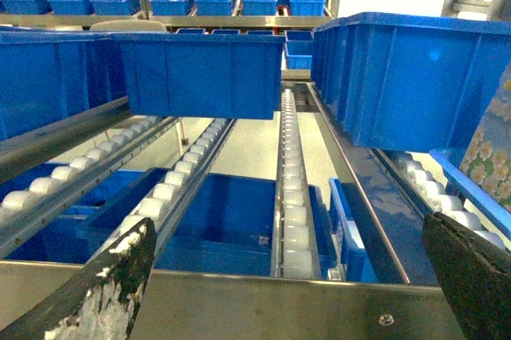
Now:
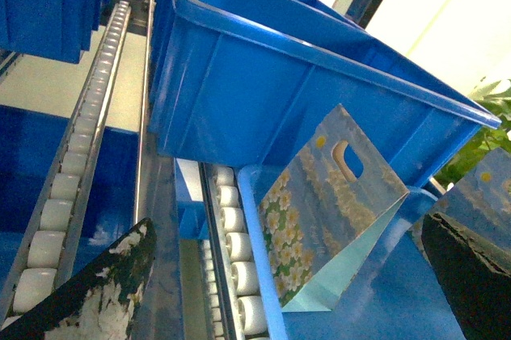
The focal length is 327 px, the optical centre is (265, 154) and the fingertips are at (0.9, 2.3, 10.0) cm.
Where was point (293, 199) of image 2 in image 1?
[494, 143]
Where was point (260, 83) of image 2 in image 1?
[434, 65]
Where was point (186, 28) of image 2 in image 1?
[366, 34]
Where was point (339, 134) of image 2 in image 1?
out of view
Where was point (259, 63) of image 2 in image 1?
[430, 46]
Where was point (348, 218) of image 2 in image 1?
out of view
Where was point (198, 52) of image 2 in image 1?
[379, 49]
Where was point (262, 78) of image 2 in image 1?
[435, 60]
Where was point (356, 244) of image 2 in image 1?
out of view
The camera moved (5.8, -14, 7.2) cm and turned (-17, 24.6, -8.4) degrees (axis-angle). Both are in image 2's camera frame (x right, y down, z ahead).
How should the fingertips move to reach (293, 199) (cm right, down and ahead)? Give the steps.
Match in image 1: (494, 143)
Lens distortion: small
Corrected for the turn = (494, 143) rotated by (17, -24.6, 8.4) degrees = (335, 72)
Parallax in y = 72 - 199 = -127 px
Pixels from centre = 72 - 154 = -82 px
Depth = (focal length * move down - pixels from centre * move ahead) / parallax = (327 * (-14) - (-82) * 7.2) / (-127) = (-4578 - (-590.4)) / (-127) = -3987.6 / (-127) = 31.4 cm
Right of the camera = (x - centre x) * depth / focal length = (293 - 265) * 31.4 / 327 = 2.7 cm
Down from the camera = (y - centre y) * depth / focal length = (199 - 154) * 31.4 / 327 = 4.3 cm
From the fingertips = (right, down, depth) - fingertips = (2.7, 4.3, 31.4) - (0.9, 2.3, 10.0) = (1.8, 2.0, 21.4) cm
Between the fingers? no
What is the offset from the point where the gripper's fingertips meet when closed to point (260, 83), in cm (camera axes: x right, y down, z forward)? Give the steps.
Match in image 1: (434, 65)
Lens distortion: small
Corrected for the turn = (434, 65) rotated by (17, -24.6, 8.4) degrees = (307, -16)
Parallax in y = -16 - 83 = -99 px
Pixels from centre = -16 - 154 = -170 px
Depth = (focal length * move down - pixels from centre * move ahead) / parallax = (327 * (-14) - (-170) * 7.2) / (-99) = (-4578 - (-1224)) / (-99) = -3354 / (-99) = 33.9 cm
Right of the camera = (x - centre x) * depth / focal length = (260 - 265) * 33.9 / 327 = -0.5 cm
Down from the camera = (y - centre y) * depth / focal length = (83 - 154) * 33.9 / 327 = -7.4 cm
From the fingertips = (right, down, depth) - fingertips = (-0.5, -7.4, 33.9) - (0.9, 2.3, 10.0) = (-1.4, -9.7, 23.9) cm
Between the fingers? no
